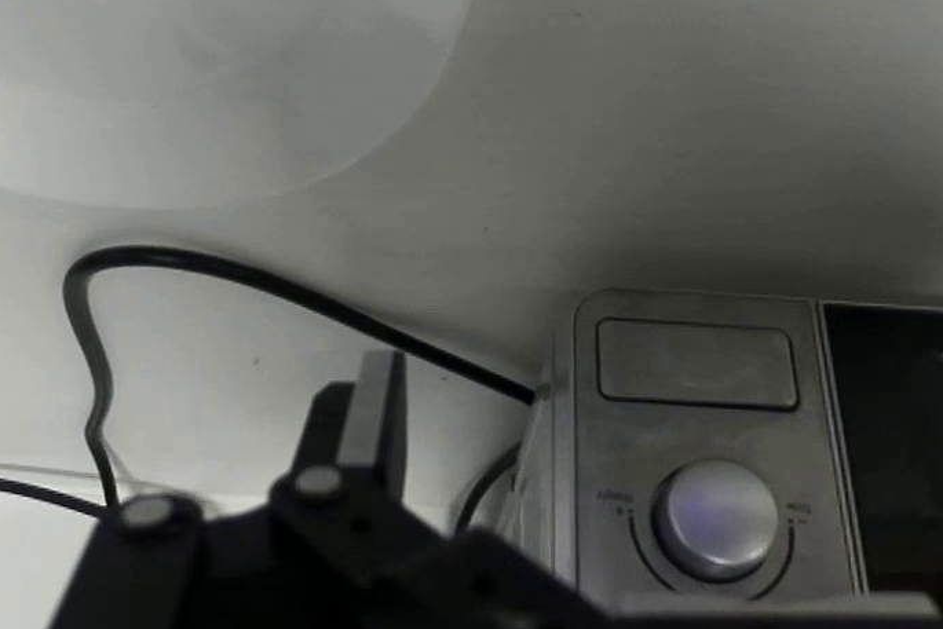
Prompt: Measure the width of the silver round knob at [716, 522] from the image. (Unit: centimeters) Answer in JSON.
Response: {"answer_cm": 3.4}

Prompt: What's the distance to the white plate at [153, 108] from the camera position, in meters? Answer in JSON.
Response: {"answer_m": 0.247}

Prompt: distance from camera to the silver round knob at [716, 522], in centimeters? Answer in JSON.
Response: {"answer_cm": 25.1}

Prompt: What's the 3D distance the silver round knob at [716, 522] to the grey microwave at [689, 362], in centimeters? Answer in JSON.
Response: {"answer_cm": 5.2}

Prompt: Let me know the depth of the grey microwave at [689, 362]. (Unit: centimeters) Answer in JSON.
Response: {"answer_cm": 28.5}

